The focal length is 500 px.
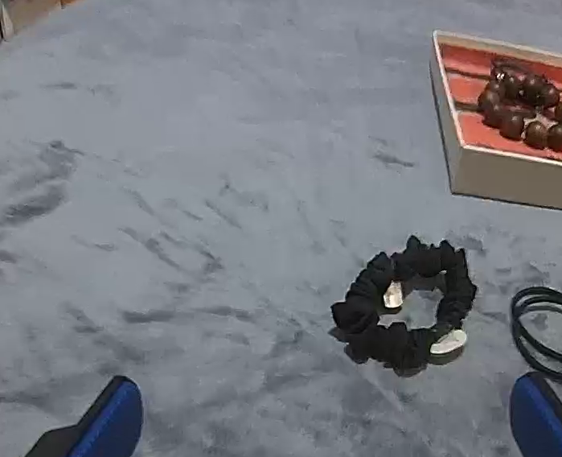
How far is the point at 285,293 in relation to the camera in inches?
9.43

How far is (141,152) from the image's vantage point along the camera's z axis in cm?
33.3

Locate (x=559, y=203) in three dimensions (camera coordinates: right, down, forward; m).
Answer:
(0.180, -0.017, 0.286)

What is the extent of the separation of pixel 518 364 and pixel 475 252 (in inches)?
2.96

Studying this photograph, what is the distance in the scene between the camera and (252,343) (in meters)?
0.217

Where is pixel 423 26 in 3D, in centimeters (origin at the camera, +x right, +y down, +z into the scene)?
(17.6, -25.6, 57.3)

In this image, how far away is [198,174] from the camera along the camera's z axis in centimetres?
31.3

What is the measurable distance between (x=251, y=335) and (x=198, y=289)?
1.49 inches

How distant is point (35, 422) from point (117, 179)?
17.1 centimetres

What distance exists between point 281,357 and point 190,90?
0.902 ft

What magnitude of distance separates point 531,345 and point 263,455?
0.446 ft

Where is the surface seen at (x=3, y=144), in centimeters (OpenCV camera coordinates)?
(-22.2, -6.7, 34.7)

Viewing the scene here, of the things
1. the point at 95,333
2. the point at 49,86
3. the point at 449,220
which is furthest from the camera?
the point at 49,86

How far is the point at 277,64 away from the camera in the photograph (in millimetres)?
456

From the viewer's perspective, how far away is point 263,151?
1.096ft

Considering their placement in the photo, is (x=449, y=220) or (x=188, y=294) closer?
(x=188, y=294)

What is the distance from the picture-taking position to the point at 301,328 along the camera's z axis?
22.4 cm

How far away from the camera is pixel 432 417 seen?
7.37 inches

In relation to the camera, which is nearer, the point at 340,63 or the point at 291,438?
the point at 291,438

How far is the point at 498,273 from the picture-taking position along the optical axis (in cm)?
24.7

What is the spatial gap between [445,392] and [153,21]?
1.797ft

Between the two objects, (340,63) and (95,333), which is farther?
(340,63)

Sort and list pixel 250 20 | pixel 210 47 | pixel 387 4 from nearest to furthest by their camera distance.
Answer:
pixel 210 47 → pixel 250 20 → pixel 387 4
